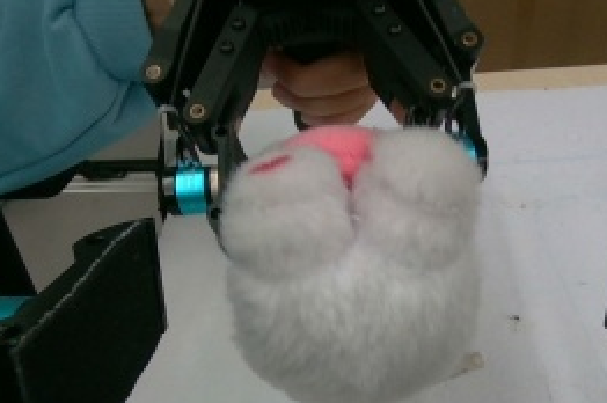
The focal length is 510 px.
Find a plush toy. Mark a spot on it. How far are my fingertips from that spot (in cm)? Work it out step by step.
Where the fingertips would meet: at (371, 248), depth ~ 11.2 cm
Plush toy: at (350, 204), depth ~ 7.9 cm
Forward = object depth - fingertip depth = 7.9 - 11.2 = -3.3 cm
Right of the fingertips ~ -0.6 cm
Down from the fingertips ~ -0.9 cm
Distance = sqrt(forward**2 + right**2 + down**2) = sqrt((-3.3)**2 + (-0.6)**2 + (-0.9)**2) = 3.5 cm
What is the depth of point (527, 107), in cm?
51.4
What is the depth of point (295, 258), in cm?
7.5
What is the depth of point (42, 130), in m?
0.314
